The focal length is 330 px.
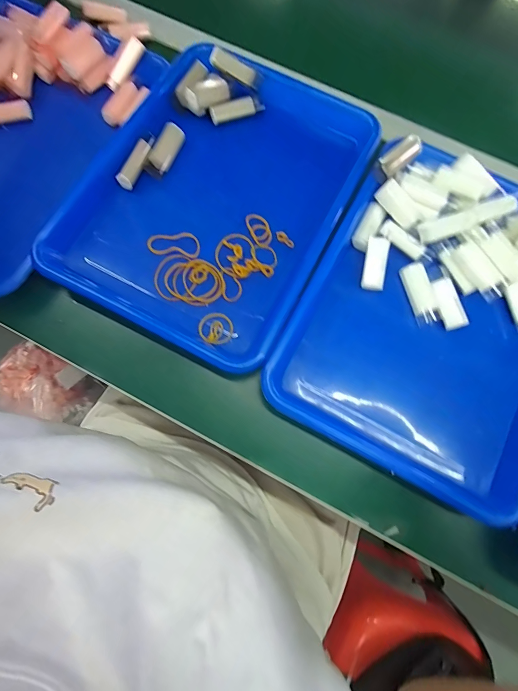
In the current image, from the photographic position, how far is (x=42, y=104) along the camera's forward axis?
1.279ft

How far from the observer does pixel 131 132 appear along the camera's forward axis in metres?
0.344

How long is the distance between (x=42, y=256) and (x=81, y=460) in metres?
0.197

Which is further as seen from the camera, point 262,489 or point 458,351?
point 262,489

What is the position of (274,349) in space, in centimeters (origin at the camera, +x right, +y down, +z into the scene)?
(1.4, 0.4, 29.9)

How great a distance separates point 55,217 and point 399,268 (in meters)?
0.345

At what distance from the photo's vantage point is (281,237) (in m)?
0.349

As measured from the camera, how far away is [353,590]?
24.47 inches

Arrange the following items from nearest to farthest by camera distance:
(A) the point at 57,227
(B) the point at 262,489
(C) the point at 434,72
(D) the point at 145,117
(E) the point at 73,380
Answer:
(A) the point at 57,227 < (D) the point at 145,117 < (B) the point at 262,489 < (E) the point at 73,380 < (C) the point at 434,72

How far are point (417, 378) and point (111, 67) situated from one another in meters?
0.485

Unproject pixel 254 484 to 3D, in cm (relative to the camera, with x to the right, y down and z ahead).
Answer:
(-0.6, 20.3, 47.8)

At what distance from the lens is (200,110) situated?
36.3 centimetres

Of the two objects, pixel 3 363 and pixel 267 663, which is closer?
pixel 267 663

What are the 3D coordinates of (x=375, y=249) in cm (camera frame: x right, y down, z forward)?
(11.7, -9.6, 32.9)

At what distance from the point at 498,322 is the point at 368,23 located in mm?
1854

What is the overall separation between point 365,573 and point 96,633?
617mm

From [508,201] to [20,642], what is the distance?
1.630 ft

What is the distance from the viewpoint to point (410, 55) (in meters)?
1.527

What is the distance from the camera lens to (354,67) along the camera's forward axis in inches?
64.82

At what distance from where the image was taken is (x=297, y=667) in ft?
0.782

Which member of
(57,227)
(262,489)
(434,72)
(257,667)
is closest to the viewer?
(257,667)

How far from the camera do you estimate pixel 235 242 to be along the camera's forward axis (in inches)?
13.57
